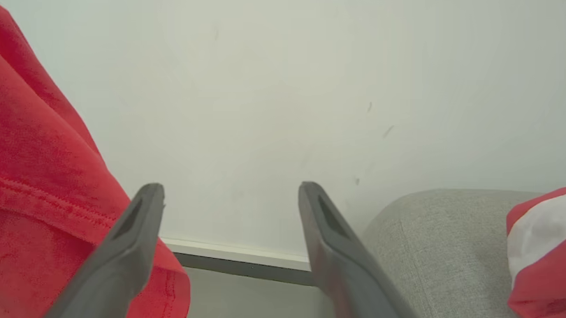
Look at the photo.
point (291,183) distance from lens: 61.1 cm
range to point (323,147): 57.7 cm
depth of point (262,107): 56.1 cm
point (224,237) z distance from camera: 68.5 cm
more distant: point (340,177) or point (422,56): point (340,177)
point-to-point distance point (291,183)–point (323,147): 8.7 cm
